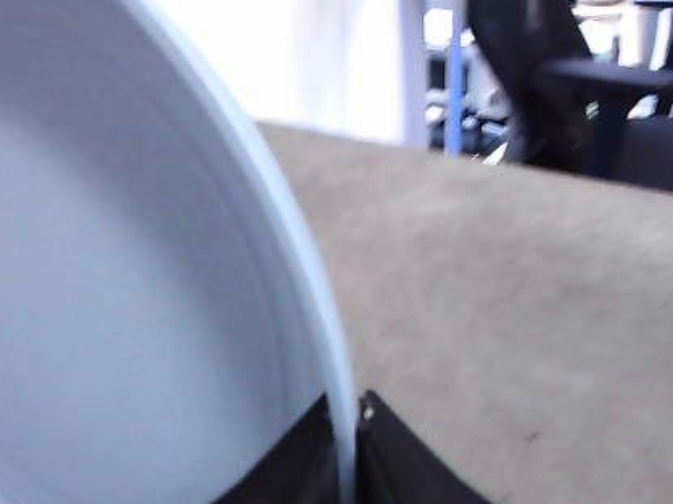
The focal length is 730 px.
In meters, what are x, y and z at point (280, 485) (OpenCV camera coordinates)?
(-0.007, 0.030, 0.094)

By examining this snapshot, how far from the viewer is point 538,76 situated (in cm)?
135.6

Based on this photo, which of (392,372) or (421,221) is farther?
(421,221)

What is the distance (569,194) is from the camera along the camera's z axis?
29.15 inches

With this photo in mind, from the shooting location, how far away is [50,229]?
0.507 feet

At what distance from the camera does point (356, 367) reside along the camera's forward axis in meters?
0.540

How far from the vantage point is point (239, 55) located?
96.4cm

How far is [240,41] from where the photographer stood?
0.960m

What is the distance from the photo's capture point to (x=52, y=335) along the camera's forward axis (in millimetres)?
164

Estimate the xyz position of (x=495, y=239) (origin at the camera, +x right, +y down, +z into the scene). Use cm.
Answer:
(14.8, -1.2, 67.8)

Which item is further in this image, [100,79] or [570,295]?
[570,295]

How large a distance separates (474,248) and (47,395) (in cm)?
53.3

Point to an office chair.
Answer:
(625, 90)

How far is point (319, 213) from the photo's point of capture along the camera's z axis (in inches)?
29.14

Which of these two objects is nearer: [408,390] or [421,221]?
[408,390]

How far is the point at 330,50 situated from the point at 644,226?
640 millimetres

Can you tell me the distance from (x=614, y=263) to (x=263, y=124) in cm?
48.8

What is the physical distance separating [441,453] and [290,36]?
74.4cm
